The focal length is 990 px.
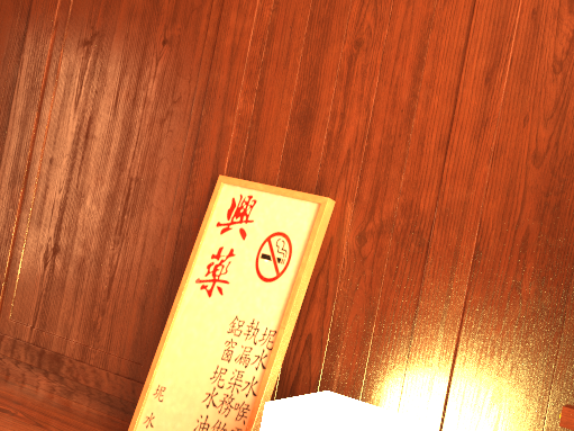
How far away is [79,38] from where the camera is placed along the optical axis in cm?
329

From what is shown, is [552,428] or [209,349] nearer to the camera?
[552,428]

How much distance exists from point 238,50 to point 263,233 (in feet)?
1.86

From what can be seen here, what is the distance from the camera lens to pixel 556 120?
240 centimetres

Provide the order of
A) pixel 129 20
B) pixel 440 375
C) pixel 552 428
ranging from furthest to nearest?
pixel 129 20
pixel 440 375
pixel 552 428

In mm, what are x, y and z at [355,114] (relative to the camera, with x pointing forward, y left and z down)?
(2709, -188, -278)

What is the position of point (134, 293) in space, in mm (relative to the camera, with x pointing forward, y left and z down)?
(3097, 466, 236)

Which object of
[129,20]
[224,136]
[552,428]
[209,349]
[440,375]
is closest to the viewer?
[552,428]

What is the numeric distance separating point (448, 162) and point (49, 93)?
1.47 meters

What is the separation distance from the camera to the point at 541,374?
2.39 meters

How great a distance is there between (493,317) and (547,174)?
1.24 ft

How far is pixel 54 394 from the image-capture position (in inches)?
127

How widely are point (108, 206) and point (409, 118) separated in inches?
42.2

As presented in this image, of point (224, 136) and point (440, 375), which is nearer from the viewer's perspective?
point (440, 375)

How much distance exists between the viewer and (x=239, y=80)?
2.91m

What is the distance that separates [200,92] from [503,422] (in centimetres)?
131

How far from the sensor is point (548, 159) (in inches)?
94.9

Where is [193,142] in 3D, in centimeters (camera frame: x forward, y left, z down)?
(300, 28, -22)

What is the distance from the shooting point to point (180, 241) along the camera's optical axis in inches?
118

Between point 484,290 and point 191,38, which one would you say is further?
point 191,38

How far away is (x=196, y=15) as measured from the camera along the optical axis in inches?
120

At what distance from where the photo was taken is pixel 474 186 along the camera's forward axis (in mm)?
2501

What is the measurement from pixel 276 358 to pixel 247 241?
357 millimetres
